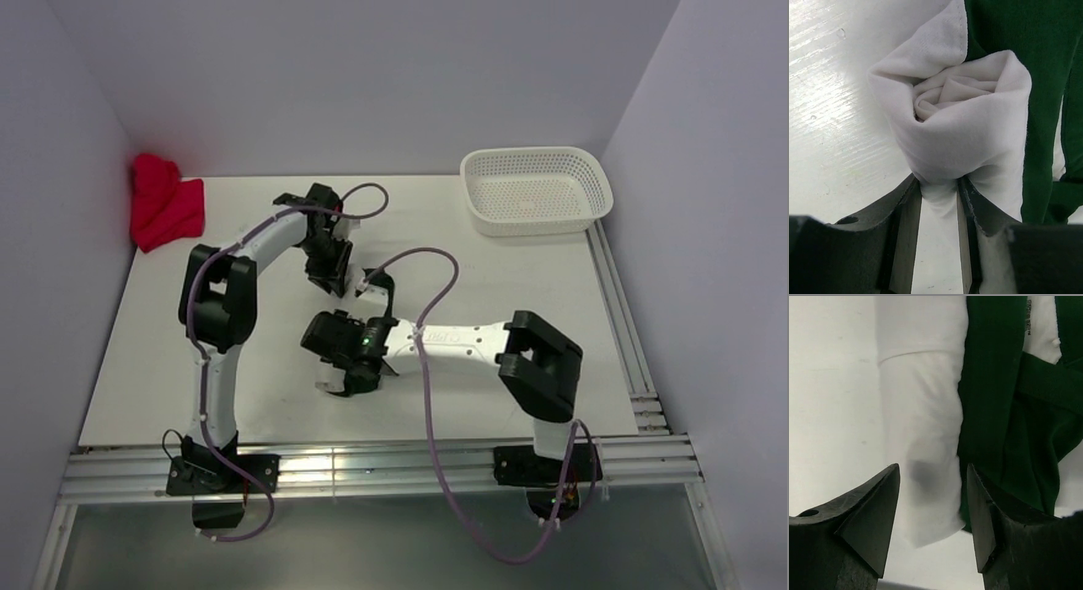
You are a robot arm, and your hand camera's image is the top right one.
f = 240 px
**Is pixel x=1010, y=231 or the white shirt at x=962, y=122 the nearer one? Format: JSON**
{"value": "pixel x=1010, y=231"}

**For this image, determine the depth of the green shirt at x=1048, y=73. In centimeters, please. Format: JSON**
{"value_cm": 14.1}

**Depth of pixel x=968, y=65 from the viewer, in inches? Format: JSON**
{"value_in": 4.9}

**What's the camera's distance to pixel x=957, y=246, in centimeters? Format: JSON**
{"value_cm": 27.2}

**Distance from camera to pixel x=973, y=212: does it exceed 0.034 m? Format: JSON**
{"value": true}

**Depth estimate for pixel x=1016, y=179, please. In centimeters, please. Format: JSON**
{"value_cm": 14.7}

